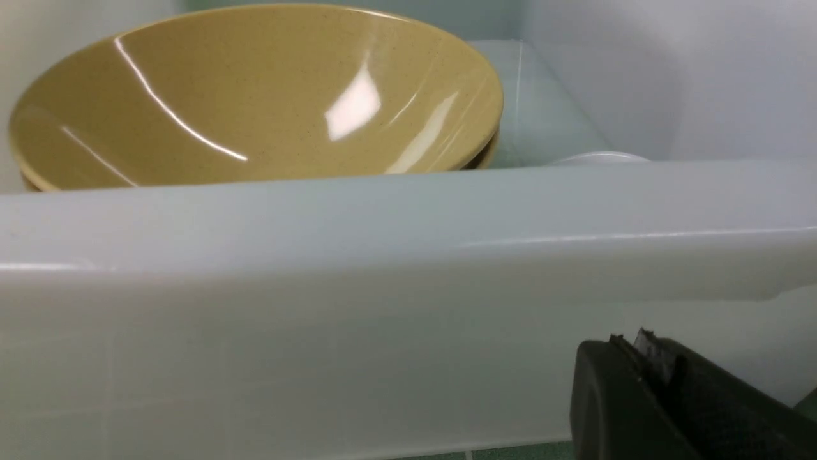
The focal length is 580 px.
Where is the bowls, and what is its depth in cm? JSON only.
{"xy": [255, 95], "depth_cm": 35.8}
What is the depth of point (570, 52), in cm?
49.8
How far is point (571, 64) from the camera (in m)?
0.496
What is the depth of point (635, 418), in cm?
9.0
